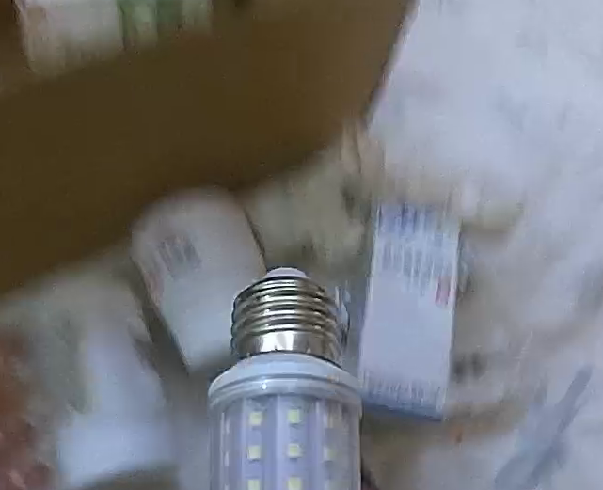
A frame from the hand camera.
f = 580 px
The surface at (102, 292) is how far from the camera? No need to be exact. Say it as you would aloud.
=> Nineteen centimetres
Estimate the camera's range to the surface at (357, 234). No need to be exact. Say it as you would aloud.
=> Twenty-one centimetres
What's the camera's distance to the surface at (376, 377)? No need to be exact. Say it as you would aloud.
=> Sixteen centimetres
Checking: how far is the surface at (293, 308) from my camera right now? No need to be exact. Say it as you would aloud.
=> Thirteen centimetres
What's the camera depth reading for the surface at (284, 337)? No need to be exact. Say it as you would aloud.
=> Twelve centimetres
